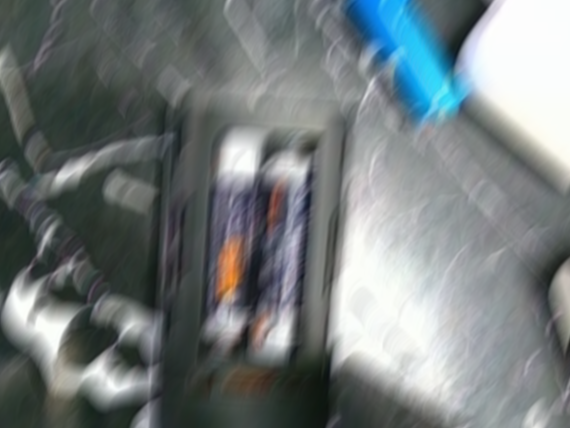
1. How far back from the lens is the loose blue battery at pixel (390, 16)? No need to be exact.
14 cm.
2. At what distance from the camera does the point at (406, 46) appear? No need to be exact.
15 cm.
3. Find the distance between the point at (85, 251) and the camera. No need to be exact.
14 cm.
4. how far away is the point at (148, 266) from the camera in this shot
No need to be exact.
15 cm.
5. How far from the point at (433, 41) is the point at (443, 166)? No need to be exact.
3 cm.
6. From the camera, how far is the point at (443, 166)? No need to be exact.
16 cm.
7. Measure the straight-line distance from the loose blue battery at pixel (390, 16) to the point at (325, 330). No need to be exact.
7 cm.
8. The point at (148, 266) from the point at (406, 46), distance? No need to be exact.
7 cm.
